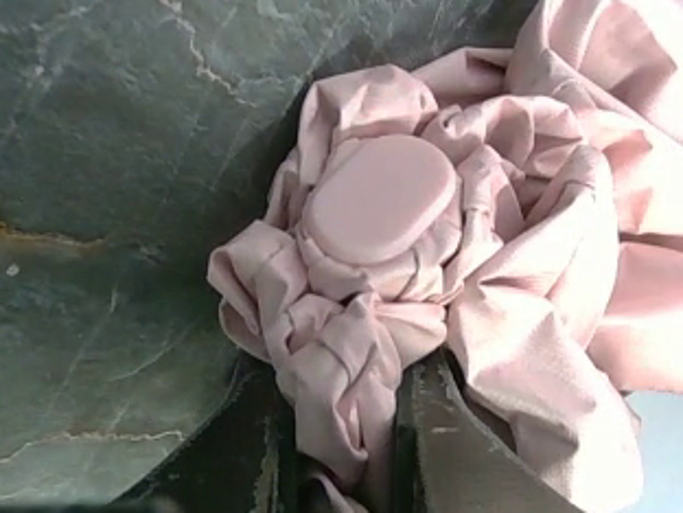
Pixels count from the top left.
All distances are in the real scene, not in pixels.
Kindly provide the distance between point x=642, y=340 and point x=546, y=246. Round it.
5 centimeters

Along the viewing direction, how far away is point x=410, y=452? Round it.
9 centimeters

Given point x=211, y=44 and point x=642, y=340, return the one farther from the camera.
point x=642, y=340

